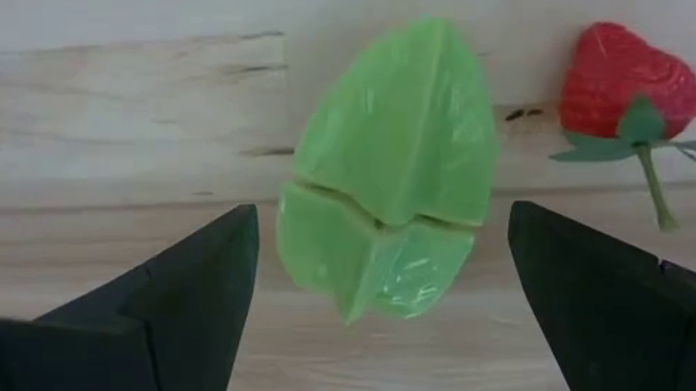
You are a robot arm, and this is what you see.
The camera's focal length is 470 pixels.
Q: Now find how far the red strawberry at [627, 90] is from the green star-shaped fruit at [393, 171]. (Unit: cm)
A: 5.9 centimetres.
